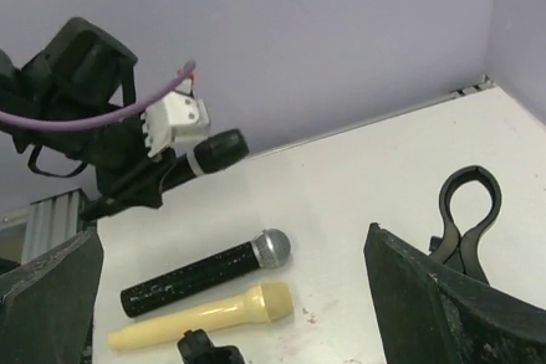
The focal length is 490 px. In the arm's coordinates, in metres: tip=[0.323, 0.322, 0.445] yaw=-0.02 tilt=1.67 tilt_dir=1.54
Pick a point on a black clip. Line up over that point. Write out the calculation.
Black clip: at (453, 249)
Spot straight below the gripper: below the image
Offset right in the image ≈ 0.123 m
Offset up in the image ≈ 0.131 m
Image right, in the arm's axes = (cos(yaw), sin(yaw)) = (cos(-0.02), sin(-0.02)) = (1.000, -0.020)
Image up, in the arm's axes = (-sin(yaw), cos(yaw)) = (0.020, 1.000)
Move = offset right × image right + offset up × image up = 0.123 × (1.000, -0.020) + 0.131 × (0.020, 1.000) = (0.126, 0.129) m
Goal = tip + move = (0.323, 0.322) + (0.126, 0.129) = (0.449, 0.451) m
Length of the move = √(0.126² + 0.129²) = 0.180 m
Lined up already (within 0.02 m)? 0.180 ≥ 0.02, so no
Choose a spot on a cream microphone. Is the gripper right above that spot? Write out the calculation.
Cream microphone: at (265, 303)
Spot straight below the gripper: below the image
Offset right in the image ≈ -0.048 m
Offset up in the image ≈ 0.217 m
Image right, in the arm's axes = (cos(yaw), sin(yaw)) = (cos(-0.02), sin(-0.02)) = (1.000, -0.020)
Image up, in the arm's axes = (-sin(yaw), cos(yaw)) = (0.020, 1.000)
Move = offset right × image right + offset up × image up = -0.048 × (1.000, -0.020) + 0.217 × (0.020, 1.000) = (-0.044, 0.218) m
Goal = tip + move = (0.323, 0.322) + (-0.044, 0.218) = (0.279, 0.540) m
Length of the move = √((-0.044)² + 0.218²) = 0.222 m
Lined up (within 0.02 m)? 0.222 ≥ 0.02, so no
